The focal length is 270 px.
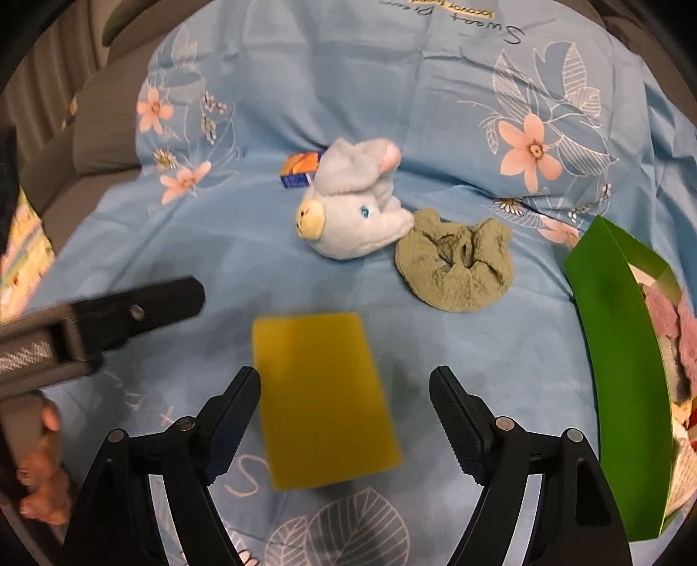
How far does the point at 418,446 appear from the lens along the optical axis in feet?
0.455

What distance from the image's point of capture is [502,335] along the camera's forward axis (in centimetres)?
17.8

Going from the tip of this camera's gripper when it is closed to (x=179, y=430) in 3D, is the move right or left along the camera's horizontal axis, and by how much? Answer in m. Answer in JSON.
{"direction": "left", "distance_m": 0.053}

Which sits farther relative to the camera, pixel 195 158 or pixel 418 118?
pixel 195 158

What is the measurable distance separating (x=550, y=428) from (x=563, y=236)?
9.72 inches

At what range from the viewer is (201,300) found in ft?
0.358

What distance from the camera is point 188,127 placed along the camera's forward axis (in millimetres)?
338

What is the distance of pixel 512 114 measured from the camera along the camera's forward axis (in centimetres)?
20.6

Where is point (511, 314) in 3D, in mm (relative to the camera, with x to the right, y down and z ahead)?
(133, 13, 188)

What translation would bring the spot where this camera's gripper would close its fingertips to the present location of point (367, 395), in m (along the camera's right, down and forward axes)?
(0.010, 0.015, 0.006)

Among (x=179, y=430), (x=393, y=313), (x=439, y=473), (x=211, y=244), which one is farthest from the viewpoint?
(x=211, y=244)

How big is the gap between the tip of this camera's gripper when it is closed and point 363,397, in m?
0.019

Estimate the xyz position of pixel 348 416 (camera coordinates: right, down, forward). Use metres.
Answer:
(0.001, 0.061, 0.128)

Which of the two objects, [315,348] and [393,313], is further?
[393,313]

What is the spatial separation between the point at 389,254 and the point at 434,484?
180mm

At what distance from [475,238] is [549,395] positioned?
0.139 metres

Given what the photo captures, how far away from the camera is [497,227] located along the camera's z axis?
193mm

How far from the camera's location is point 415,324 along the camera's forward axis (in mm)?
188

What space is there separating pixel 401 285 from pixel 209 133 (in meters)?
0.413

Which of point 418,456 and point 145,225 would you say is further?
point 145,225

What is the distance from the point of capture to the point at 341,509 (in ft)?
0.385

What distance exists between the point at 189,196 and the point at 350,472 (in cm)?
35.7

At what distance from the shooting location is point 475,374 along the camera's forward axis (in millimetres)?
163

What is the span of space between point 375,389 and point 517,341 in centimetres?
12.2

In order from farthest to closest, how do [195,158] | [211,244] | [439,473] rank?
[195,158]
[211,244]
[439,473]

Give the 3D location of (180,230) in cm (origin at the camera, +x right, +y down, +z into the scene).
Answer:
(-19.3, -7.8, 26.3)

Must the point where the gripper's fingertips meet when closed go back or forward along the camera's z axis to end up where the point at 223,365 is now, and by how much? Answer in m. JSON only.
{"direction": "forward", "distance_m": 0.043}
